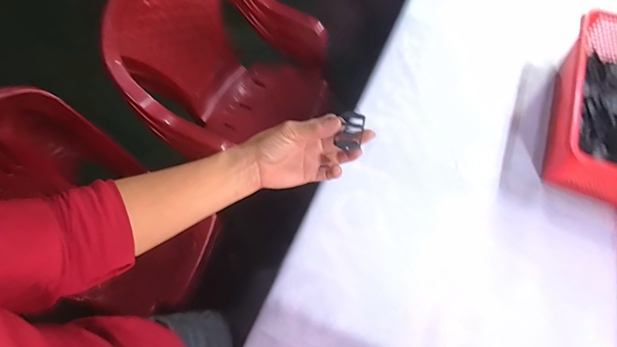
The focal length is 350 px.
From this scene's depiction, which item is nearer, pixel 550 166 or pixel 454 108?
pixel 550 166

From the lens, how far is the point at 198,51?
1014 millimetres

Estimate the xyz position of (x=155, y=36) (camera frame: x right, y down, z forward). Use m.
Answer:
(-0.380, -0.342, 0.880)

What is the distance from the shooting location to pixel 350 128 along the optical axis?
372mm

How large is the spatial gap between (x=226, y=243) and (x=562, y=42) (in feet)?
3.783

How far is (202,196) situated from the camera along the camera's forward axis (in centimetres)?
36.6

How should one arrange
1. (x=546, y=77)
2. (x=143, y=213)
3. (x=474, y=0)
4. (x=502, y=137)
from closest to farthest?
(x=143, y=213), (x=502, y=137), (x=546, y=77), (x=474, y=0)

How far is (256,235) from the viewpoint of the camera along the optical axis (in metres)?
1.088

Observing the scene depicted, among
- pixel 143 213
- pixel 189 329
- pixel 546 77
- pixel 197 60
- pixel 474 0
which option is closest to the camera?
pixel 143 213

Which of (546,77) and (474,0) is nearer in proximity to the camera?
(546,77)

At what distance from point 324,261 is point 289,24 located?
2.397 feet

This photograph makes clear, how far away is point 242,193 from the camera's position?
390 millimetres

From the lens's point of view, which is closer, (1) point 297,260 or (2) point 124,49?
(1) point 297,260

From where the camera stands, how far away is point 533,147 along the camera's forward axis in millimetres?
701

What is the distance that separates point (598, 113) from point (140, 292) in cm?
97.6

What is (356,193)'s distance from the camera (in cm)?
62.1

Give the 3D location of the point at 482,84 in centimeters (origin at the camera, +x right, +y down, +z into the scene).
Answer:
(38.5, -19.7, 78.2)

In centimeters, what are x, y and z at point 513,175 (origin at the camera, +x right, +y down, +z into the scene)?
(38.9, 0.4, 66.8)

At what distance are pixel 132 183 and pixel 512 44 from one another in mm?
910

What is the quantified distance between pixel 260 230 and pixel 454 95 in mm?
664

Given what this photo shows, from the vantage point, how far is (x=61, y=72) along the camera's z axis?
29.01 inches

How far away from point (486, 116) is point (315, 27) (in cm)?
56.2

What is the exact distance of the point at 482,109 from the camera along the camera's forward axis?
74.3 centimetres
